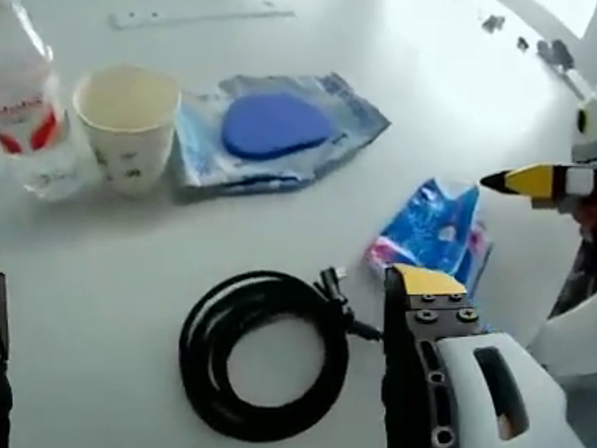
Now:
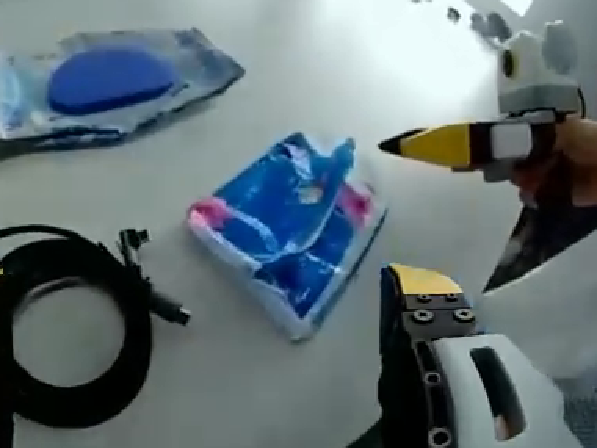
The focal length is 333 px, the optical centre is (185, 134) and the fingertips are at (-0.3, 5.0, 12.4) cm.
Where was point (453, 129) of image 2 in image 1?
[542, 169]
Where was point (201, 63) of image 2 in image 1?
[352, 112]
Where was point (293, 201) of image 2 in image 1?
[435, 238]
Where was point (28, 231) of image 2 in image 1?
[252, 276]
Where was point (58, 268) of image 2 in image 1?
[271, 306]
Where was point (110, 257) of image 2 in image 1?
[316, 294]
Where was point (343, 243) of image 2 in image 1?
[466, 273]
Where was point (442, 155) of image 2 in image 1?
[533, 190]
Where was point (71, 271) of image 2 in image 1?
[282, 307]
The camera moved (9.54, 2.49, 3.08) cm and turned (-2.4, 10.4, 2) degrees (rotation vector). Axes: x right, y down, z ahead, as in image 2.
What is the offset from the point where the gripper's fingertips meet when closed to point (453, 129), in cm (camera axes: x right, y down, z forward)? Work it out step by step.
In image 1: (542, 169)
Lens distortion: too large to triangulate
Depth by eye ≈ 16.0 cm
Right of the camera ≈ 16.9 cm
Down from the camera ≈ -0.3 cm
From the fingertips = (right, down, depth) − fingertips = (16.9, -0.3, 16.0) − (-0.3, 5.0, 12.4) = (17.2, -5.3, 3.6) cm
If I closed now, would that point be between the fingertips? no
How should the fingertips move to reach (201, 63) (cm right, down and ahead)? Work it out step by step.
In image 1: (352, 112)
Lens distortion: too large to triangulate
Depth by eye ≈ 30.6 cm
Right of the camera = (x − centre x) × depth ÷ focal length = (201 − 185) × 30.6 ÷ 333 = 1.5 cm
Down from the camera = (y − centre y) × depth ÷ focal length = (63 − 134) × 30.6 ÷ 333 = -6.5 cm
From the fingertips = (right, down, depth) − fingertips = (1.5, -6.5, 30.6) − (-0.3, 5.0, 12.4) = (1.8, -11.5, 18.2) cm
If I closed now, would that point be between the fingertips? no
